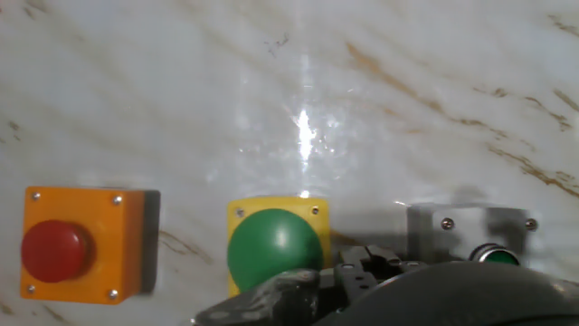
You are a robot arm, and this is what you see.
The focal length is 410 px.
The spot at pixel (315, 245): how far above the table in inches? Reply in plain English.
Relative to the table, the height of the spot at pixel (315, 245) is 3.3 inches.
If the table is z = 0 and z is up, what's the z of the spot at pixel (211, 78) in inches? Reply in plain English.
The spot at pixel (211, 78) is 0.0 inches above the table.
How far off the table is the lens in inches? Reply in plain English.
The lens's height over the table is 13.5 inches.
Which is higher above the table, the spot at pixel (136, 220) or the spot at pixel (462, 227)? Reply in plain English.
The one that's higher is the spot at pixel (462, 227).
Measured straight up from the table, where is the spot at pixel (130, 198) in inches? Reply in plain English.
Measured up from the table, the spot at pixel (130, 198) is at 2.2 inches.
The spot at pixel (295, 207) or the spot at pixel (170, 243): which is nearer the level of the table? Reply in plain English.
The one that's lower is the spot at pixel (170, 243).
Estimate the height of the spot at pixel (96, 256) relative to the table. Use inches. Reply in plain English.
Measured up from the table, the spot at pixel (96, 256) is at 2.6 inches.
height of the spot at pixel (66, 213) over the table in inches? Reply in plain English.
The spot at pixel (66, 213) is 2.6 inches above the table.
